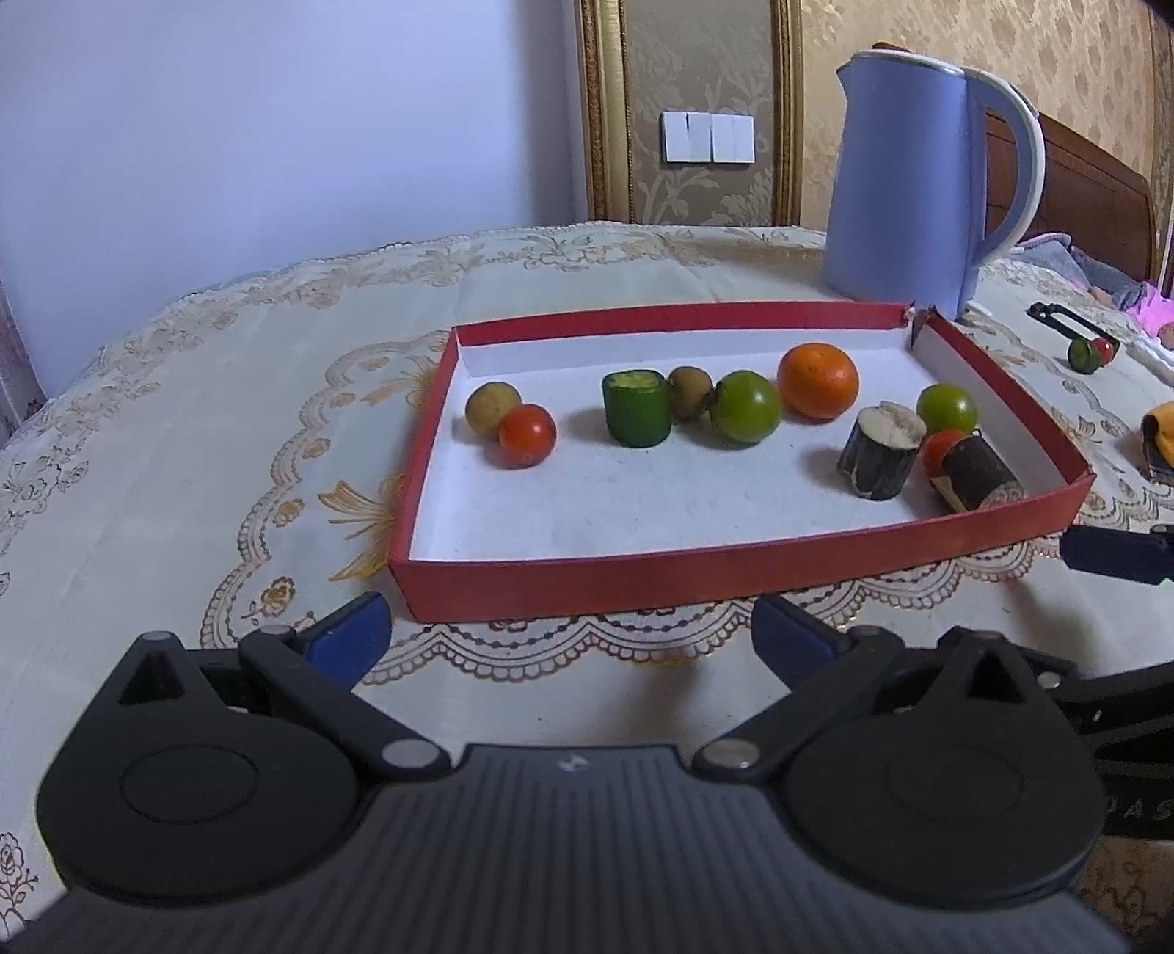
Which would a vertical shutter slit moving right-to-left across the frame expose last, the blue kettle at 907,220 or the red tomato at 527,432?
The red tomato.
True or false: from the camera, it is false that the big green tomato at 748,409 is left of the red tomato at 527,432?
True.
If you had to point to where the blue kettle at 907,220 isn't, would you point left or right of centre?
Left.
